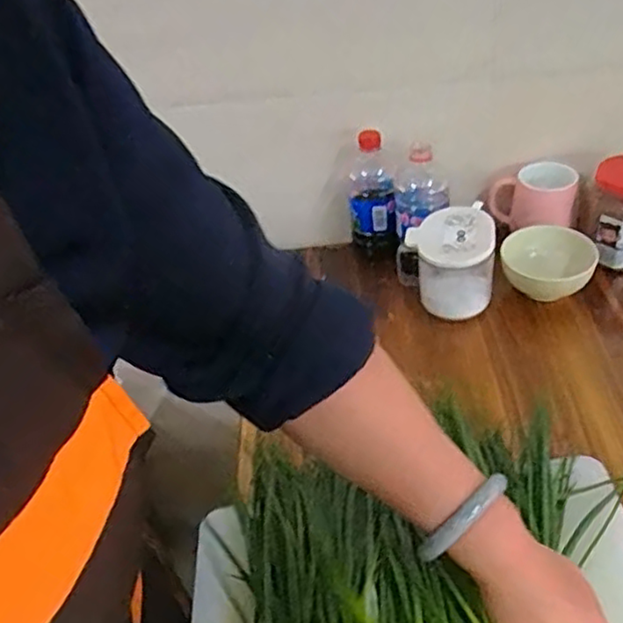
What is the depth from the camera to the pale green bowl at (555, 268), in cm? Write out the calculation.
Opposite edges: (500, 262), (598, 262)
Physical size across the view ≈ 12.4 cm
Size in the image = 598 - 500 = 98 px
Focal length ≈ 660 px
Depth = focal length * physical size / size in the image = 660 * 12.4 / 98 = 83.5 cm
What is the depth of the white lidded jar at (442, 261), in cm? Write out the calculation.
Opposite edges: (450, 206), (450, 322)
Physical size across the view ≈ 14.0 cm
Size in the image = 322 - 206 = 116 px
Depth = focal length * physical size / size in the image = 660 * 14.0 / 116 = 79.7 cm
